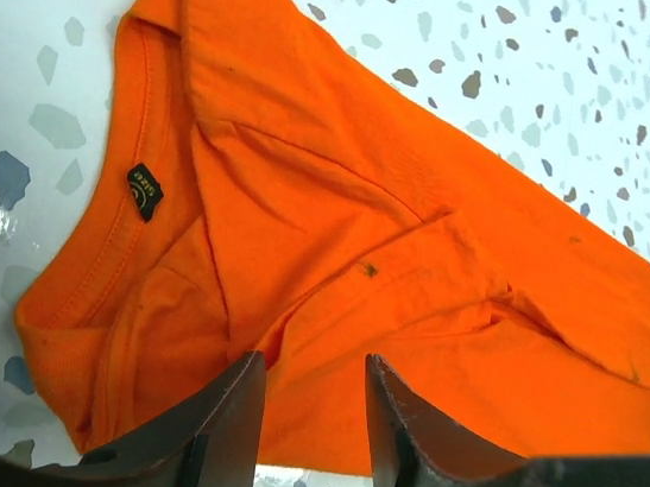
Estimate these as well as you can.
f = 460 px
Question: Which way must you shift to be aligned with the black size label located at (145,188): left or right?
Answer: left

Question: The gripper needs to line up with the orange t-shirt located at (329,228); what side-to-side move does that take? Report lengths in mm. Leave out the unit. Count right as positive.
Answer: 4

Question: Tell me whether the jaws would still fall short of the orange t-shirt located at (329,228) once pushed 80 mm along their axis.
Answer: Yes.

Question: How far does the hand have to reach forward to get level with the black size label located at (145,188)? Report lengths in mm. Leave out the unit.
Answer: 73

